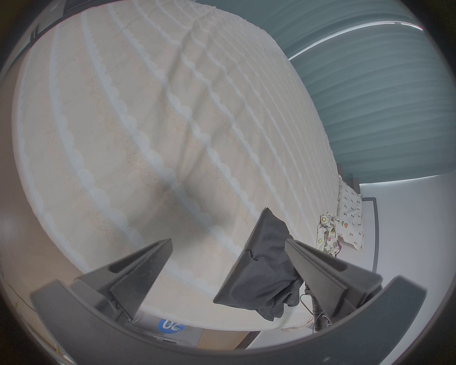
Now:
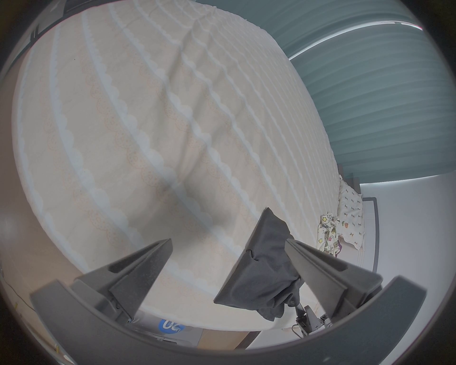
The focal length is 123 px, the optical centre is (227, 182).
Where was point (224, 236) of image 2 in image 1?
[224, 236]
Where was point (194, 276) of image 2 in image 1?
[193, 275]
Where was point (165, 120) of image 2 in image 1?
[165, 121]
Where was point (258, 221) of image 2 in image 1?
[257, 221]
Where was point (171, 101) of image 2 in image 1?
[171, 102]
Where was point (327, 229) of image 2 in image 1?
[326, 230]
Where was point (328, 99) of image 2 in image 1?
[327, 100]
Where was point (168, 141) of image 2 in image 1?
[167, 141]
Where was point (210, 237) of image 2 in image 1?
[209, 237]
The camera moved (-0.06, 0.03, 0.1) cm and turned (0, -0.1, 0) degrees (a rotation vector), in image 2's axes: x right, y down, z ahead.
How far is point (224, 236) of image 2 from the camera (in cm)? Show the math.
Same point in image 1: (224, 236)
Lens distortion: small
With the camera's turn undone = (224, 236) rotated by (0, 0.1, 0) degrees = (224, 236)
Disparity in x = 224 - 224 = 0 px, too small to triangulate
Depth ~ 18.1 cm
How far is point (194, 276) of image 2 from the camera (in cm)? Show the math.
Same point in image 1: (193, 275)
Lens distortion: too large to triangulate
Depth ~ 14.3 cm
